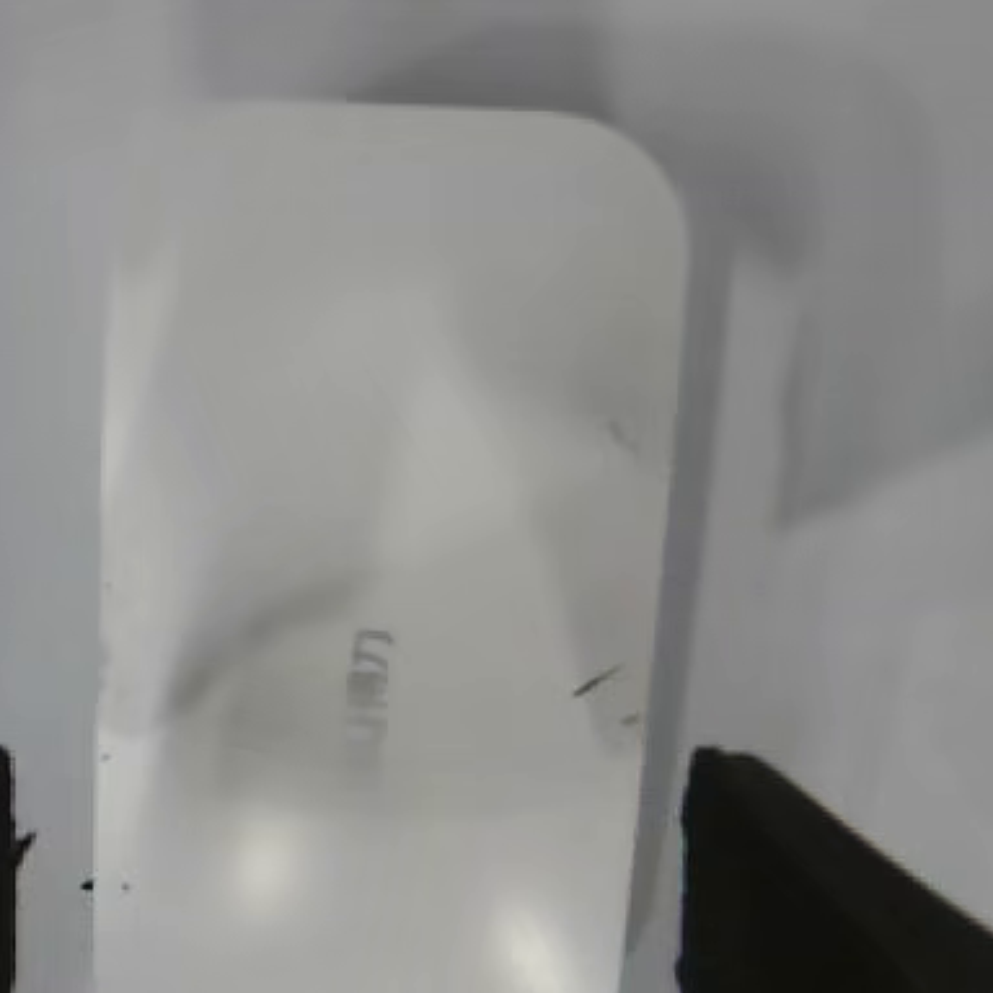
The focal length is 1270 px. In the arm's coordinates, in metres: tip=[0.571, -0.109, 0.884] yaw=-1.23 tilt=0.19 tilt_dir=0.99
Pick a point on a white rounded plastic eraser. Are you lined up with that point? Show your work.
White rounded plastic eraser: at (394, 355)
Spot straight below the gripper: (356, 759)
Gap right in the image ≈ 0.004 m
Gap up in the image ≈ 0.043 m
Image right, in the arm's axes = (cos(yaw), sin(yaw)) = (cos(-1.23), sin(-1.23)) = (0.334, -0.942)
Image up, in the arm's axes = (-sin(yaw), cos(yaw)) = (0.942, 0.334)
Move = gap right * image right + gap up * image up = 0.004 * (0.334, -0.942) + 0.043 * (0.942, 0.334) = (0.042, 0.011) m
Goal = tip + move = (0.571, -0.109) + (0.042, 0.011) = (0.613, -0.098) m
Length of the move = sqrt(0.042^2 + 0.011^2) = 0.043 m
Lined up (within 0.02 m)? 0.043 >= 0.02, so no
